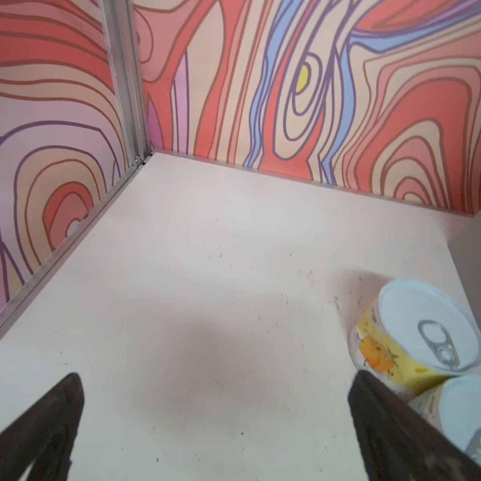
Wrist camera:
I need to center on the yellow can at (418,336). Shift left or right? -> Right for the yellow can at (418,336).
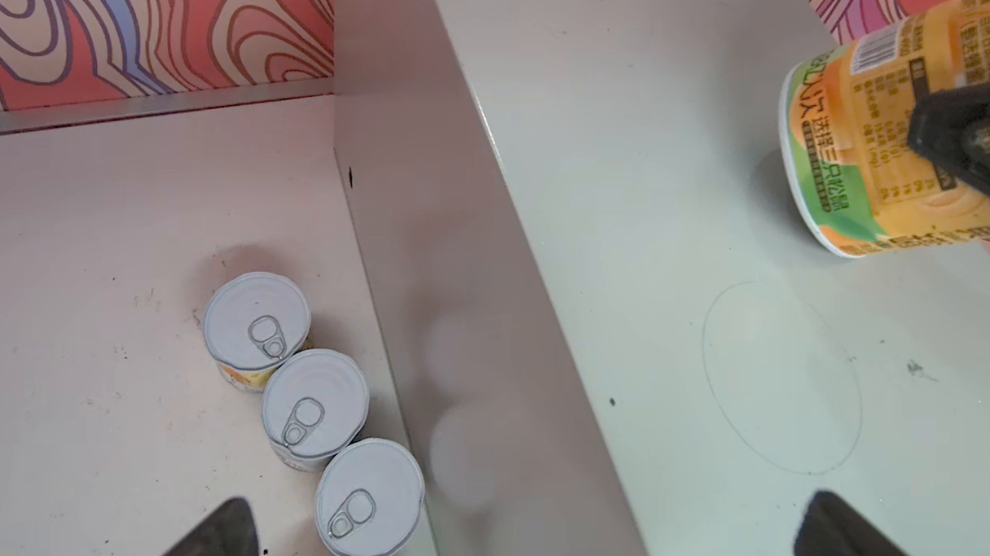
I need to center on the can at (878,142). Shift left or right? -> Right for the can at (878,142).
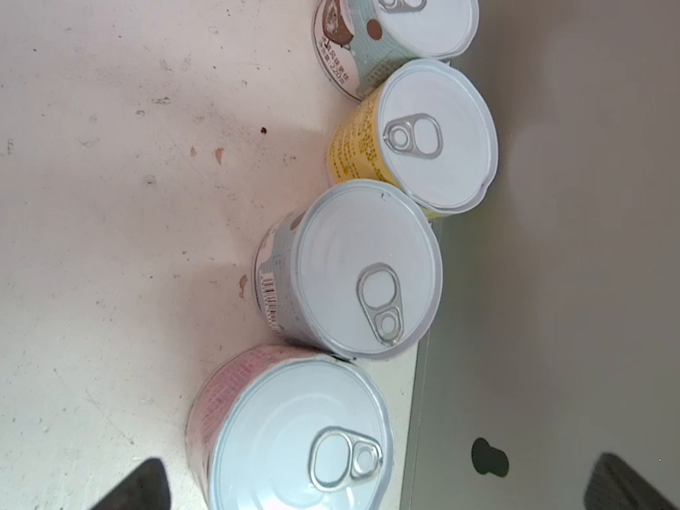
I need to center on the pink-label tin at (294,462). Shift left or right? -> Left for the pink-label tin at (294,462).
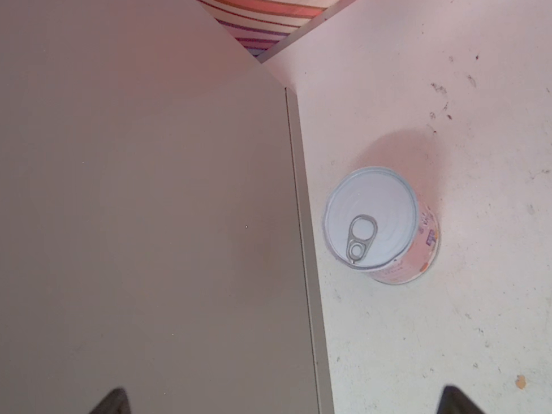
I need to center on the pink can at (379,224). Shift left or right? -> Right for the pink can at (379,224).
